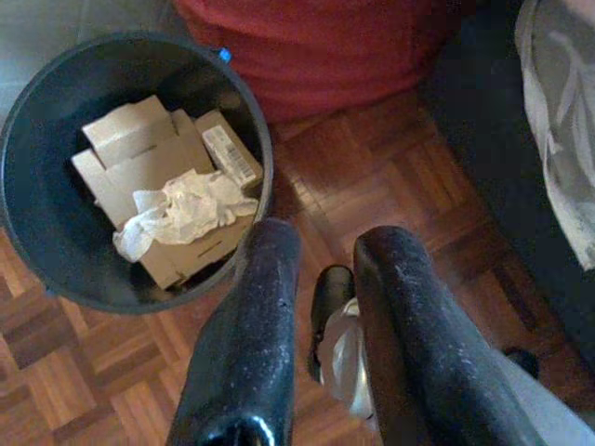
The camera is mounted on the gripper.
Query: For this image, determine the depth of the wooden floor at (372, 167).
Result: 0.645 m
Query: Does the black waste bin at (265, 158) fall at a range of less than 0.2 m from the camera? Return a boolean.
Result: false
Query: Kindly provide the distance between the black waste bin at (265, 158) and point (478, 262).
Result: 0.438 m
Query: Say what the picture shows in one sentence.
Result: The picture shows a gripper's two dark fingers above a parquet floor, next to a round dark bin with cardboard and crumpled paper or tissue inside.
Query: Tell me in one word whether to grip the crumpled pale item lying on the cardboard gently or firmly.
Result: Gently
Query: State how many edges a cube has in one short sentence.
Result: A cube has twelve edges.
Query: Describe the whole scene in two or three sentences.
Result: Two dark gripper fingers reach over a wooden parquet floor, beside a round dark bin holding cardboard and a crumpled pale tissue or paper. Something red sits behind the bin, and a dark surface with pale fabric is on the right. Part of a dark object and something pale and shiny can be seen on the floor between and behind the fingers.
